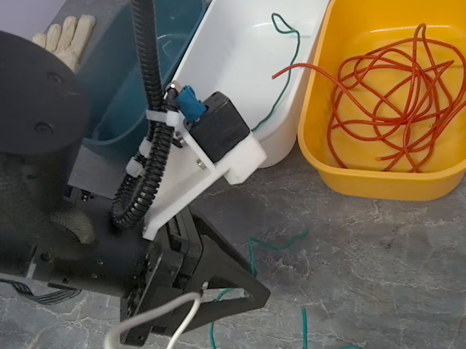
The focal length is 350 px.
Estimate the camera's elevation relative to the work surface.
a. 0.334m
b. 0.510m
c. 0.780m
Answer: a. 0.334m
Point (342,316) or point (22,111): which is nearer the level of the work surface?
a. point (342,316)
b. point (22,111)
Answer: a. point (342,316)
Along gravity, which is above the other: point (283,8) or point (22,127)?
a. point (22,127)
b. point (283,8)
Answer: a. point (22,127)
